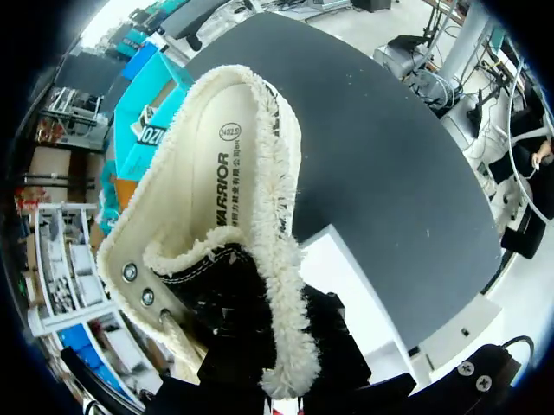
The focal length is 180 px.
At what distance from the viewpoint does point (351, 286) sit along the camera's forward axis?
1.063ft

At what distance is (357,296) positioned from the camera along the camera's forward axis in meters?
0.320

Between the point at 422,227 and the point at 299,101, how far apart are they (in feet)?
1.221

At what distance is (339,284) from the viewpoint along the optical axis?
331 mm

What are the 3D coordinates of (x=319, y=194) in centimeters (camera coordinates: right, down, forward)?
(7.2, -3.5, 34.4)

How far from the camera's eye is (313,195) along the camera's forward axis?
1.138ft

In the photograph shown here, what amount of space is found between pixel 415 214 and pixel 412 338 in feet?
0.987

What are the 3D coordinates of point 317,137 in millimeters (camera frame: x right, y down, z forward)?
(71, -152, 343)

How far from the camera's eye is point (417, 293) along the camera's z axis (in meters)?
0.280

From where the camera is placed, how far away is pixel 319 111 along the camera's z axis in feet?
1.114

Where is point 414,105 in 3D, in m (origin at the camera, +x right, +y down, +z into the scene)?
(0.295, -0.240, 0.275)

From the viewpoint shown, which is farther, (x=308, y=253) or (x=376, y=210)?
(x=308, y=253)

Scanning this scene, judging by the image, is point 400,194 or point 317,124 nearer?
point 400,194

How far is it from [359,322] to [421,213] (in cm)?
25.8

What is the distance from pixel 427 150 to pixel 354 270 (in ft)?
0.965

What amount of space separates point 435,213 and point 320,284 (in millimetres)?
281

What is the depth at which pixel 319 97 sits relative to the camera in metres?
0.338

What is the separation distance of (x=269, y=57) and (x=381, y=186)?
445 mm

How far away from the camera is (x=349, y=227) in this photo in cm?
32.8

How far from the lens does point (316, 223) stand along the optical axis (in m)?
0.346
